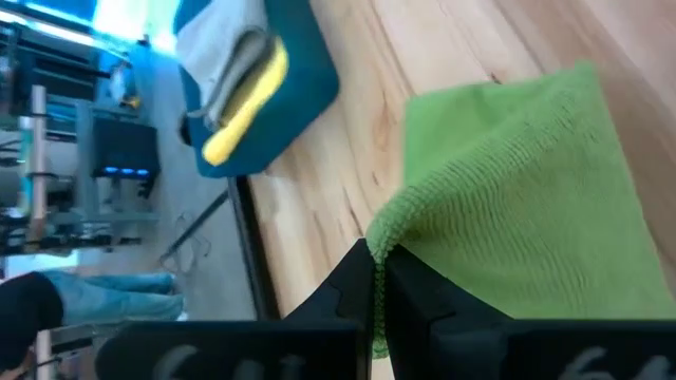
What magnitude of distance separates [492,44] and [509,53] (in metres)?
0.014

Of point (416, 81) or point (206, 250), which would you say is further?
point (206, 250)

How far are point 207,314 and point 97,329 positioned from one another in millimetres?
817

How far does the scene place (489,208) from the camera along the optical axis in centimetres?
10.4

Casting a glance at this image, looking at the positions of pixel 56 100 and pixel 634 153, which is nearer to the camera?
pixel 634 153

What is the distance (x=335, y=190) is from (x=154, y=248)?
3.420m

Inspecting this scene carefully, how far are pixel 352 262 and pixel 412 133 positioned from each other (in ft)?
0.582

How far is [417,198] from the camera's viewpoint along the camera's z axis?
9.2 cm

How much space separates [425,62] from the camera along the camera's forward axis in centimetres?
26.1

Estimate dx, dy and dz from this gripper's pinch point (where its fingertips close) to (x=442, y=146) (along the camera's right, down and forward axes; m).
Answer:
(0.057, -0.051, 0.117)

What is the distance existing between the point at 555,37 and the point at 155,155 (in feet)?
11.777

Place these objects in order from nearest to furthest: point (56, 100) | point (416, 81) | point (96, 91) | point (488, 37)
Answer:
point (488, 37) → point (416, 81) → point (56, 100) → point (96, 91)

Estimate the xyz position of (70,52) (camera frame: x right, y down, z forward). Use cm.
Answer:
(-292.4, -152.9, 365.3)

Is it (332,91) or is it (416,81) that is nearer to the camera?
(416,81)

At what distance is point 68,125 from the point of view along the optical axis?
10.691 ft

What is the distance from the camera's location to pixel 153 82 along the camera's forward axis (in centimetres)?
343.4

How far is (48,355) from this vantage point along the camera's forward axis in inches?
82.48

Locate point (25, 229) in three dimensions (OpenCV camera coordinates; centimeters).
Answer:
(-253.0, 28.8, 271.7)

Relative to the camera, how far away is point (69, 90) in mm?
3591

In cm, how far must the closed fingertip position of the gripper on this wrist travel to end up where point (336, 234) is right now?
21.3

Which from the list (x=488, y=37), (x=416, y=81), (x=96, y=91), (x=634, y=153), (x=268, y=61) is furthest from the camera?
(x=96, y=91)

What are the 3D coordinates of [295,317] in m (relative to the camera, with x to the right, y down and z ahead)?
(-0.008, 0.022, 0.060)

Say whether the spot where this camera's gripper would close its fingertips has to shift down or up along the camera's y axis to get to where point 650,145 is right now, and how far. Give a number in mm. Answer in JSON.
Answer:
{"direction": "up", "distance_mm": 43}

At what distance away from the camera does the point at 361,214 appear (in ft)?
0.987

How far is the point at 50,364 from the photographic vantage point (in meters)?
2.086

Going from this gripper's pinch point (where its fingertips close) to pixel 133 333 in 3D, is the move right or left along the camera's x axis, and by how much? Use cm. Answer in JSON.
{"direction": "left", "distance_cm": 3.2}

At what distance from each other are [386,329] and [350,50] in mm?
284
